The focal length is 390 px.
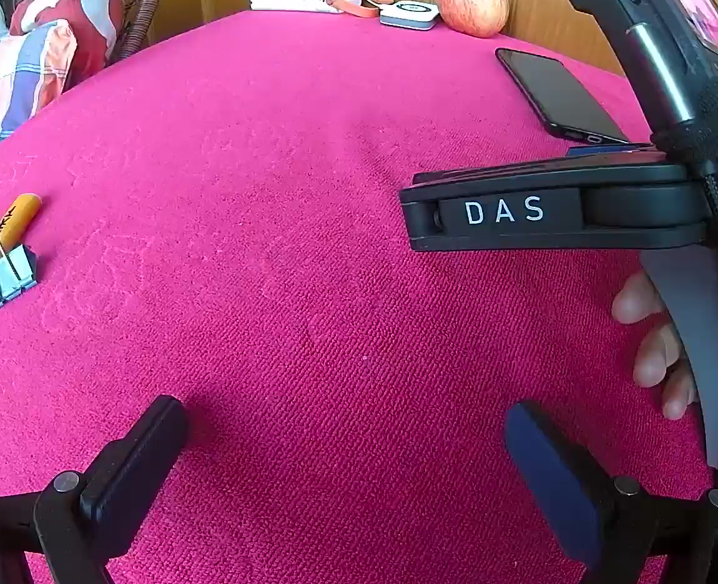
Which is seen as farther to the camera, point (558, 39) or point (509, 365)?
point (558, 39)

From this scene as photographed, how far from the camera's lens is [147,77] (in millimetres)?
282

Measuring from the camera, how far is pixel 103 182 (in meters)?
0.185

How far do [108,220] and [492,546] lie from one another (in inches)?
8.48

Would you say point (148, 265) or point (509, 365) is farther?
point (148, 265)

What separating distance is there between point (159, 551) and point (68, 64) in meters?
0.436

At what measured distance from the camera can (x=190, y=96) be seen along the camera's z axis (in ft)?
0.818

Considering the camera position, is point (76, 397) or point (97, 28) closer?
point (76, 397)

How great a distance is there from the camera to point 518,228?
3.54 inches

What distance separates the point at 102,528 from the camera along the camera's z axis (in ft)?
0.171

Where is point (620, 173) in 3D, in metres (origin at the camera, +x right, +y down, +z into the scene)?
(0.057, -0.026, 0.067)

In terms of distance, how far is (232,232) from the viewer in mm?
161

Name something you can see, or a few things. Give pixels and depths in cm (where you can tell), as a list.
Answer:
- red apple (474, 3): 31.2 cm
- orange marker (10, 225)
- pink cloth (288, 190): 17.9 cm
- small white puck (410, 14): 35.4 cm
- blue binder clip (7, 275)
- black phone (560, 94): 24.9 cm

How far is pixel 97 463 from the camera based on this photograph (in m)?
0.067

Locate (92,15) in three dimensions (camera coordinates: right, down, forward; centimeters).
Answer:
(-28.9, -30.8, 26.2)

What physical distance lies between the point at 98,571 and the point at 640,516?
0.098 m

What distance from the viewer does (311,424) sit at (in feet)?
0.371

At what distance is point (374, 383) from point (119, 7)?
1.674 feet
